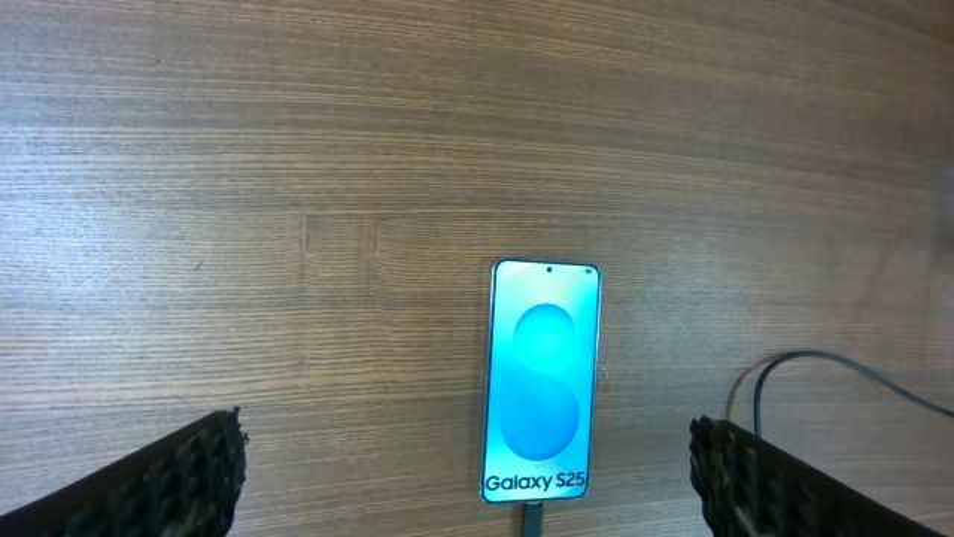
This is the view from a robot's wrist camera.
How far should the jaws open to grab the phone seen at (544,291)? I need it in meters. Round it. 0.07
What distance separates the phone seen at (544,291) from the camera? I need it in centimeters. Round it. 29
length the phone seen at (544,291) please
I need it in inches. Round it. 6
